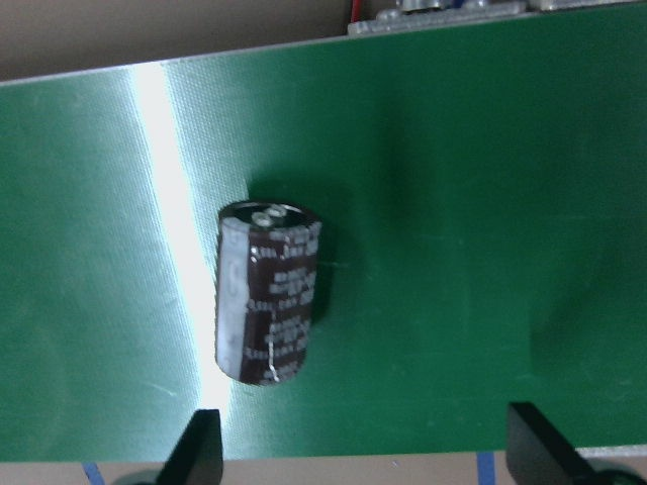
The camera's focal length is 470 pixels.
The capacitor near 268,239 lies roughly 7.4 cm from the fingertips.
